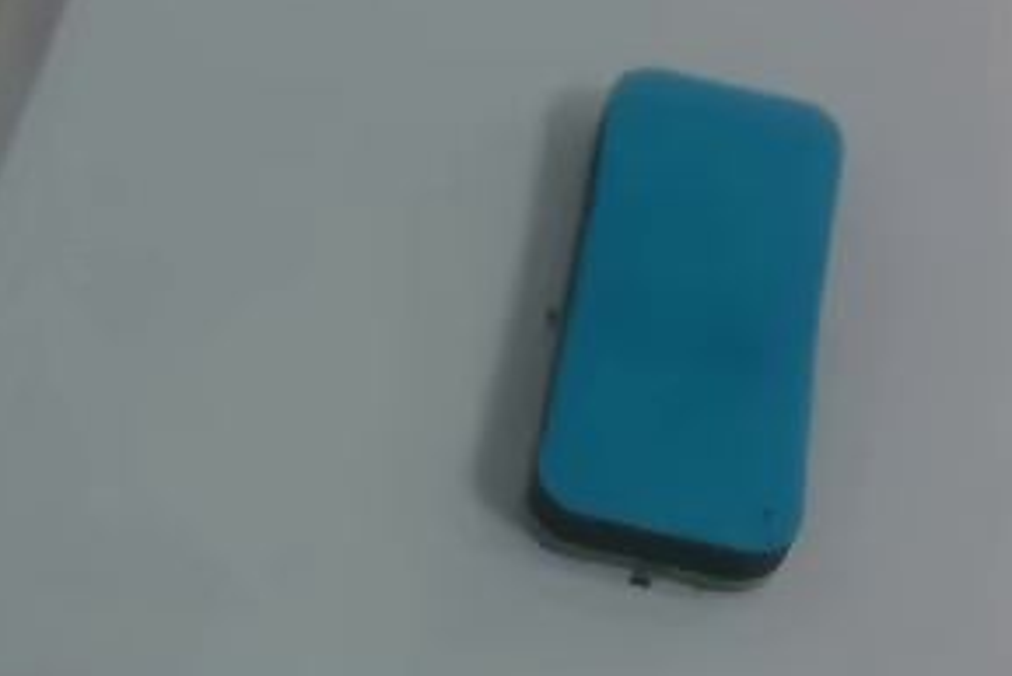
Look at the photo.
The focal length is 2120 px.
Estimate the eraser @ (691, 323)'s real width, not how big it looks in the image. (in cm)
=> Maybe 4.7 centimeters.
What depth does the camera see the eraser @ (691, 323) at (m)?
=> About 0.394 meters from the camera.
